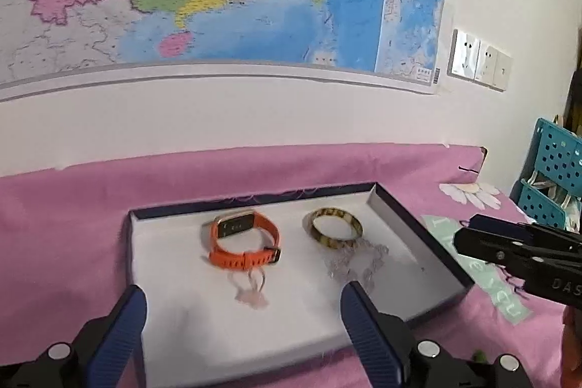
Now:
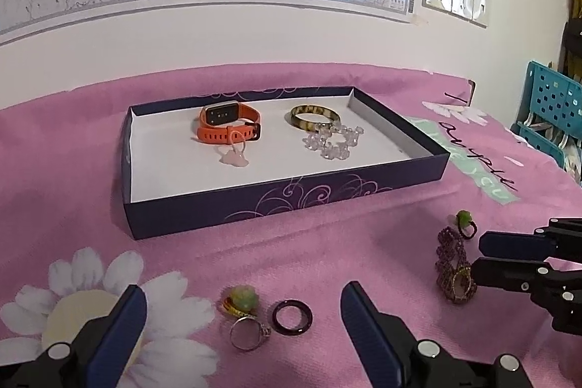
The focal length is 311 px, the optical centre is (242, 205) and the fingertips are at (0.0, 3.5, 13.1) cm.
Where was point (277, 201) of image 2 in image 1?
[301, 363]
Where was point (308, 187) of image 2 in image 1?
[332, 345]
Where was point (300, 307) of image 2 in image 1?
out of view
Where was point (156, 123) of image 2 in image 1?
[161, 230]
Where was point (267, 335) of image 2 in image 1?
out of view
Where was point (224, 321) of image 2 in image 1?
out of view
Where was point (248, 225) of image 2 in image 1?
out of view
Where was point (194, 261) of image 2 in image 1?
out of view
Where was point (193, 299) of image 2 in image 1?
out of view
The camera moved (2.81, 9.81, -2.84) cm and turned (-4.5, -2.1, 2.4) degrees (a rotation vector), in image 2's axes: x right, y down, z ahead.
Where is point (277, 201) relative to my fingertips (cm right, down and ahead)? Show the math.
Same point in image 1: (301, 363)
Lens distortion: too large to triangulate
Depth ~ 22.3 cm
Right of the camera = (x - centre x) * depth / focal length = (277 - 242) * 22.3 / 311 = 2.5 cm
Down from the camera = (y - centre y) * depth / focal length = (201 - 205) * 22.3 / 311 = -0.3 cm
From the fingertips = (right, down, depth) - fingertips = (2.5, -0.3, 22.3) - (0.0, 3.5, 13.1) = (2.5, -3.8, 9.2) cm
Between the fingers? no
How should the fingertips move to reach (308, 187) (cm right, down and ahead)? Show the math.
Same point in image 1: (332, 345)
Lens distortion: too large to triangulate
Depth ~ 22.4 cm
Right of the camera = (x - centre x) * depth / focal length = (308 - 242) * 22.4 / 311 = 4.8 cm
Down from the camera = (y - centre y) * depth / focal length = (187 - 205) * 22.4 / 311 = -1.3 cm
From the fingertips = (right, down, depth) - fingertips = (4.8, -1.3, 22.4) - (0.0, 3.5, 13.1) = (4.8, -4.8, 9.3) cm
Between the fingers? no
